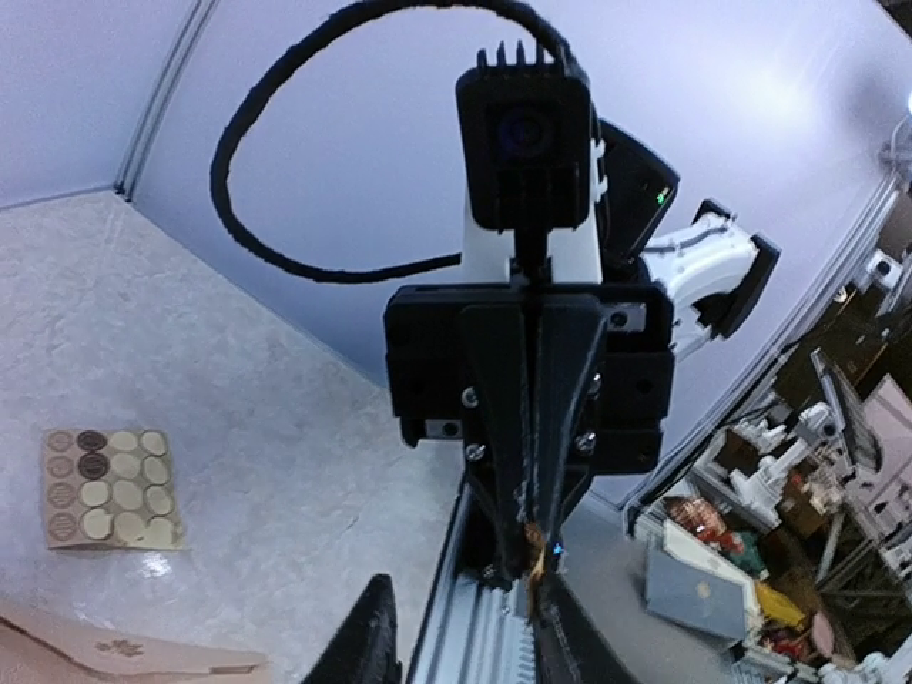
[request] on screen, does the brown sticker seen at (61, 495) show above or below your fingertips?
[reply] above
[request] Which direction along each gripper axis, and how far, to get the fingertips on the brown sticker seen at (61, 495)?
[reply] left 29.8 cm, down 14.1 cm, forward 14.5 cm
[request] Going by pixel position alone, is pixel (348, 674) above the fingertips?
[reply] no
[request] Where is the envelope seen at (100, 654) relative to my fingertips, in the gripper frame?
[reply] left 21.7 cm, down 17.4 cm, forward 4.3 cm
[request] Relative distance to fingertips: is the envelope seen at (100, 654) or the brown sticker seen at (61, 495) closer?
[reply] the envelope
